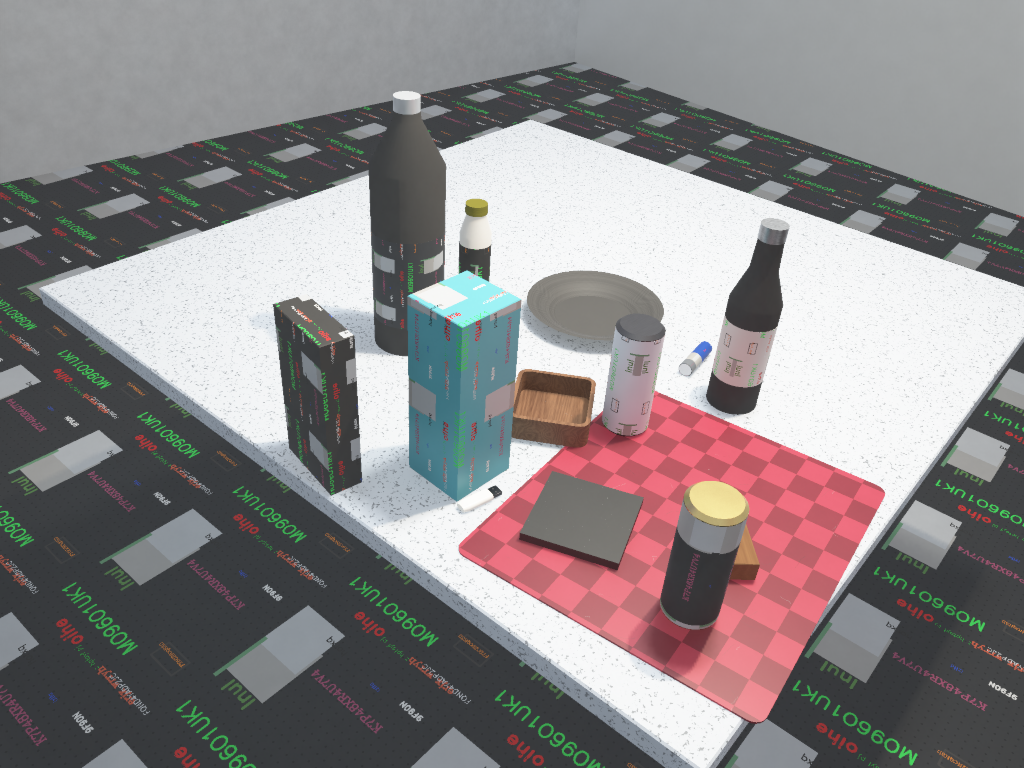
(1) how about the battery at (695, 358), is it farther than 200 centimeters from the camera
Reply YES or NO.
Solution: NO
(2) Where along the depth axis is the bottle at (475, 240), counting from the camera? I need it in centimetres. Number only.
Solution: 116.0
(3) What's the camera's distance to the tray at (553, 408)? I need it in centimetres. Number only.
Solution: 102.0
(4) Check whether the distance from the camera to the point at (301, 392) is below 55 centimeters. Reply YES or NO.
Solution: NO
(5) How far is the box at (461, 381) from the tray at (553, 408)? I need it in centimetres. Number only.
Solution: 23.8
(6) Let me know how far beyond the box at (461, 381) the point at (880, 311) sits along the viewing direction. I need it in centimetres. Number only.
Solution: 46.0
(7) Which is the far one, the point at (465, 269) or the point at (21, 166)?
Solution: point at (21, 166)
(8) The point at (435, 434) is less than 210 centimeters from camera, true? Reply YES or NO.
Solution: YES
